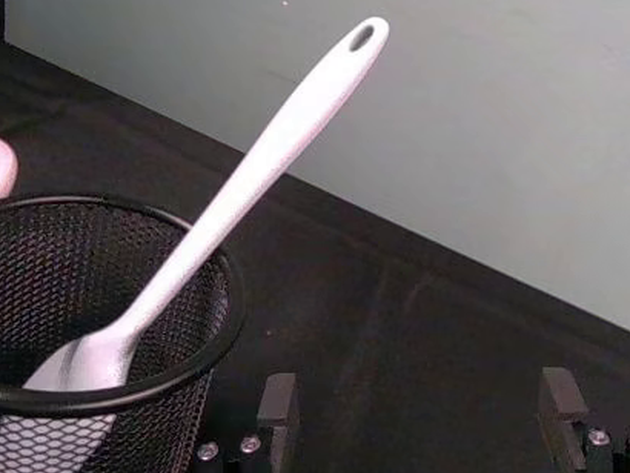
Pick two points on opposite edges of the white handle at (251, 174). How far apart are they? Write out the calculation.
Physical size ≈ 13.1 cm
Edge pixels: (121, 327), (385, 19)
Size in the image = √((385 - 121)² + (327 - 19)²) = 406 px
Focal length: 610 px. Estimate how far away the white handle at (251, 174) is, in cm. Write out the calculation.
Distance from the camera = focal length × physical size / size in the image = 610 × 13.1 / 406 = 19.7 cm
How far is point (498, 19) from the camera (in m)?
0.664
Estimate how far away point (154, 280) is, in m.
0.195
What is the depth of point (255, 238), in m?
0.369
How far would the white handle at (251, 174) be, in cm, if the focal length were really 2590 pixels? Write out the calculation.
Distance from the camera = focal length × physical size / size in the image = 2590 × 13.1 / 406 = 83.6 cm
